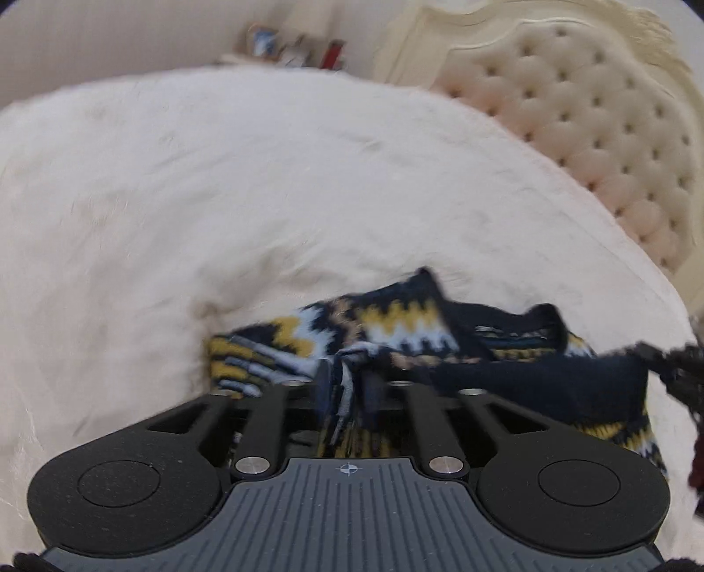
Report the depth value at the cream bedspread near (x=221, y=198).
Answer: 24.2 cm
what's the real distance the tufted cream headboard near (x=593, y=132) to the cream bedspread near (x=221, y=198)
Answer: 122.0 cm
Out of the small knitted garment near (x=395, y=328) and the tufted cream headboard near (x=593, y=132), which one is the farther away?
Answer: the tufted cream headboard
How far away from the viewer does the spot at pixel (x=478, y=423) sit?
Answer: 7.6 cm
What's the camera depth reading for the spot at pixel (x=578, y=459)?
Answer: 5.4 cm
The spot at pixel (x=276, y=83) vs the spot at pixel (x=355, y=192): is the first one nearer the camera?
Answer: no
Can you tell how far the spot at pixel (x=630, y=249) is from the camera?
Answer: 72.5 cm
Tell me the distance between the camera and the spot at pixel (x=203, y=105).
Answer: 34.0 cm
